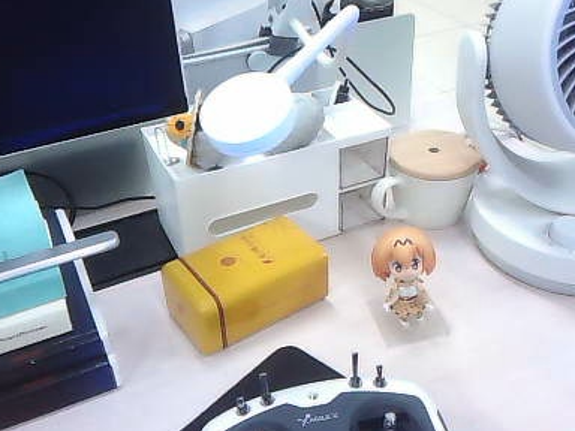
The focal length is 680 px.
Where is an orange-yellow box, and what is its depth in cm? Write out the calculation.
Position in the image: (259, 274)
Edges: (173, 316), (318, 244)
Apparent span = √((318 − 173)² + (316 − 244)²) = 162 px
True span ≈ 14.8 cm
Distance = focal length × true span ÷ apparent span = 680 × 14.8 ÷ 162 = 62.1 cm
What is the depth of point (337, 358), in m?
0.600
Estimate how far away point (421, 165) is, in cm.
72.8
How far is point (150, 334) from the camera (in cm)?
63.0
